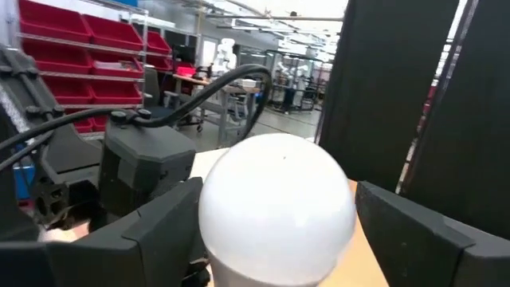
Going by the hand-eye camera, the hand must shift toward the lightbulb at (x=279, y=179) up.
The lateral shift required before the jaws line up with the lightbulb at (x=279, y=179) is 3 mm to the left.
